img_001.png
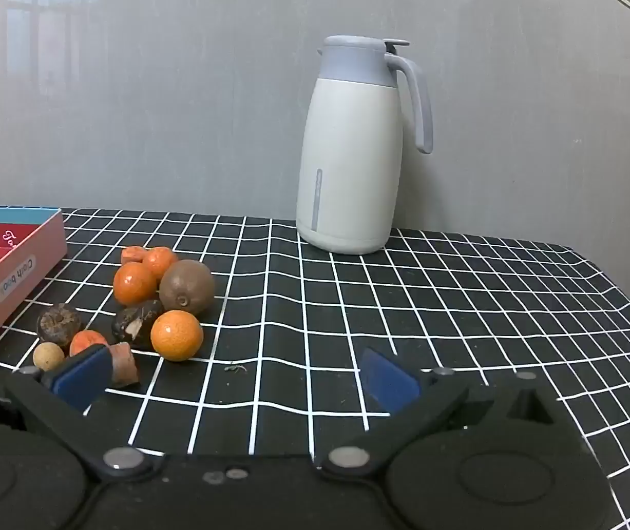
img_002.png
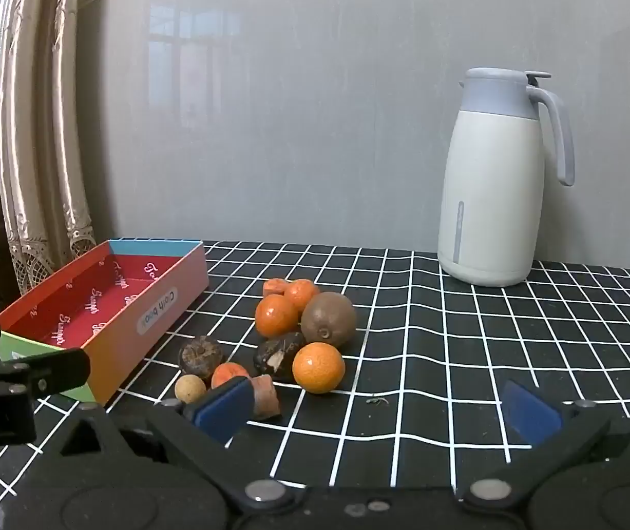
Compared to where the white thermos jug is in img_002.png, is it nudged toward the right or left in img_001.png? Left
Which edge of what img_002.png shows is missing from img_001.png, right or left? Left
